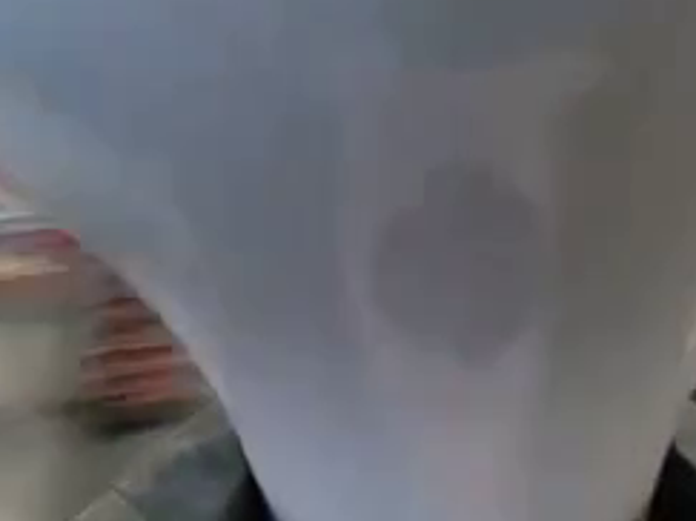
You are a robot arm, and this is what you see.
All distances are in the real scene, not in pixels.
Between pixel x=310, y=459 and pixel x=602, y=427, the distance is 1 in.
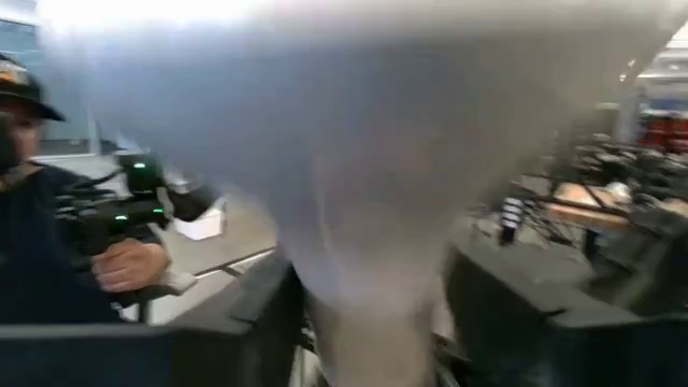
Between pixel x=513, y=289 and pixel x=643, y=247, the distance is 16 in.
